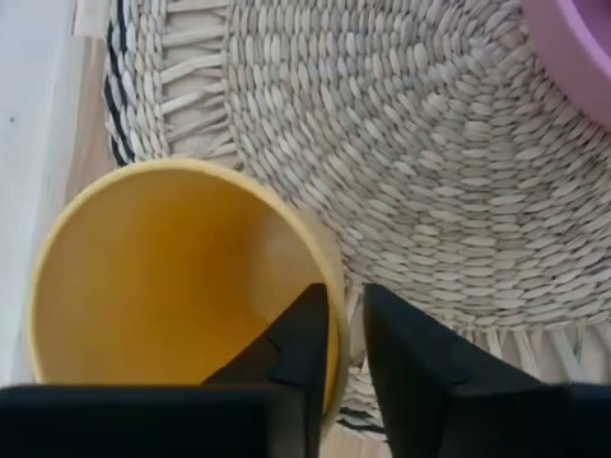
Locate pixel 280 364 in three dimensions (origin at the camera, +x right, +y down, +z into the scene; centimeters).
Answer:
(-0.4, 2.1, 6.4)

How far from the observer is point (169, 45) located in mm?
209

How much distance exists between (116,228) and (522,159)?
6.54 inches

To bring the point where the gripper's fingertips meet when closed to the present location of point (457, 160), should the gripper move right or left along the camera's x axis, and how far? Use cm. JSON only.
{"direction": "right", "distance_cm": 5.8}

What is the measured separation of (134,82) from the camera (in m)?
0.213

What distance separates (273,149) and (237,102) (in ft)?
0.097

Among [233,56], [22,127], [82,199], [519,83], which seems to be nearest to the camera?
[82,199]

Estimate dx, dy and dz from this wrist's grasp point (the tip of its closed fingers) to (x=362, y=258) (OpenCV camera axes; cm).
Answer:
(1.6, -0.6, 8.5)

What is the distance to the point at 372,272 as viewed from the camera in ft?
0.637

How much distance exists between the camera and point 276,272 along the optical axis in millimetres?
185

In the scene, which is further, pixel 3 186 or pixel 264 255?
pixel 3 186

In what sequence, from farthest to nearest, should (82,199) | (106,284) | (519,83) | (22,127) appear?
(22,127) > (519,83) > (106,284) > (82,199)

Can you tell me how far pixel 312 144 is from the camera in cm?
19.7

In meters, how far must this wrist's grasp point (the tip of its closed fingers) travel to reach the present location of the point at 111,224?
0.068

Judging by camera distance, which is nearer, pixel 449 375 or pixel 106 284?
pixel 449 375

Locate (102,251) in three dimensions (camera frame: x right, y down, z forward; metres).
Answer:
(-0.057, 0.006, 0.116)

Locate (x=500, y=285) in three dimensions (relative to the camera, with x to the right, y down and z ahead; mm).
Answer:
(88, 26, 184)

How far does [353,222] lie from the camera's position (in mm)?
195

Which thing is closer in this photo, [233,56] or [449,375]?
[449,375]

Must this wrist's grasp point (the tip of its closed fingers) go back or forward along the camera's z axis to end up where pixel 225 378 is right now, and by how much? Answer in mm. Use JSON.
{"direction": "back", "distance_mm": 49}

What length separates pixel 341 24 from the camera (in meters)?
0.193

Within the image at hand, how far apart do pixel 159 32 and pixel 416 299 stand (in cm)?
18.4

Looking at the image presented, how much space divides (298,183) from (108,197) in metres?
0.107

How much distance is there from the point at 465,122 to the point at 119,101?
0.173 meters

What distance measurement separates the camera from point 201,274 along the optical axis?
6.47 inches

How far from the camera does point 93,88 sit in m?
0.221

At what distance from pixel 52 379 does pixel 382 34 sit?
0.184m
